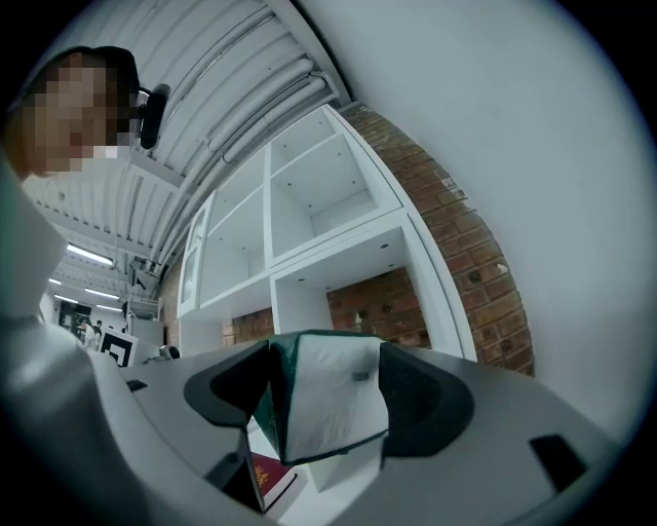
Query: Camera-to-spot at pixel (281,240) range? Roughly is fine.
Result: 384 millimeters
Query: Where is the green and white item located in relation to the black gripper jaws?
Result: Between the gripper jaws
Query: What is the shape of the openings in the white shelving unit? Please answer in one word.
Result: Rectangular
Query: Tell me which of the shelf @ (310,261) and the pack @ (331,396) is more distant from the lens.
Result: The shelf
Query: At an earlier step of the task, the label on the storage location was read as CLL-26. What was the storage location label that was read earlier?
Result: The storage location label was read as CLL-26.
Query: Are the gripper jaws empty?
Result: No, the gripper jaws are holding an item.
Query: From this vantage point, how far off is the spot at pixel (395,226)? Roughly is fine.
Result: 224 millimeters
